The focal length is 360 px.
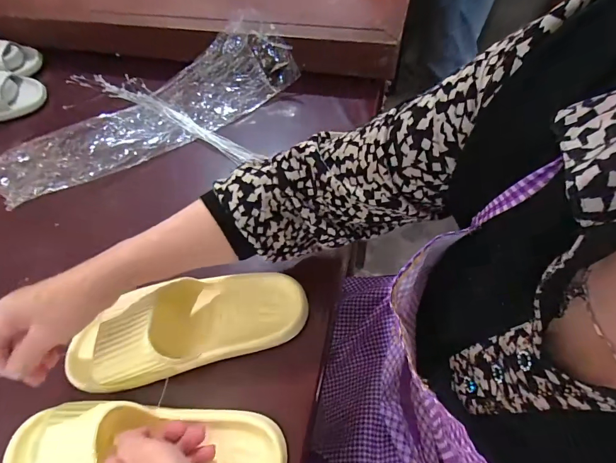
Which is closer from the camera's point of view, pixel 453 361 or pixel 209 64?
pixel 453 361

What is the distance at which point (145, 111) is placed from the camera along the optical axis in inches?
24.15

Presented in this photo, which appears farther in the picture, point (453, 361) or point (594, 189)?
point (453, 361)

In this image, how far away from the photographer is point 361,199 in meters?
0.302

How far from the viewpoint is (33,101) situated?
0.660 metres

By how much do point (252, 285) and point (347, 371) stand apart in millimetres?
277

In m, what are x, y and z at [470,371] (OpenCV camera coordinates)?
(0.119, 0.102, 0.262)

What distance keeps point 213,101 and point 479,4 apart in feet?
2.921

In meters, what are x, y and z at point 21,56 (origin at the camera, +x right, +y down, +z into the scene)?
(-0.563, -0.344, 0.706)

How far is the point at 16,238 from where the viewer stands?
0.506 meters

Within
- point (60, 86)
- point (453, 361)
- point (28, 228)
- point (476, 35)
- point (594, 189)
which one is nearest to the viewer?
point (594, 189)

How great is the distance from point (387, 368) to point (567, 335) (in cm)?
36.5

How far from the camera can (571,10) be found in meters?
0.194

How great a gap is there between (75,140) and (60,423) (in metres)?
0.407

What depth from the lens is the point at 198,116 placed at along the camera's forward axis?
2.018 feet

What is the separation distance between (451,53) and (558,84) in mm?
1092

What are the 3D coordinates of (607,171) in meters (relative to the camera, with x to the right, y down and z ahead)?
(0.120, -0.024, 0.144)

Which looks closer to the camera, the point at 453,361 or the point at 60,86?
the point at 453,361

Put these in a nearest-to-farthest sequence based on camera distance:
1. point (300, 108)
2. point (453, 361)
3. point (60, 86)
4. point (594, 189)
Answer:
point (594, 189) < point (453, 361) < point (300, 108) < point (60, 86)

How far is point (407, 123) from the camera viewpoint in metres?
0.265

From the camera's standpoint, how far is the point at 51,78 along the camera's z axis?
707mm

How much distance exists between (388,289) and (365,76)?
36.6 cm

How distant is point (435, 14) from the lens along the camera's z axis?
3.250 feet
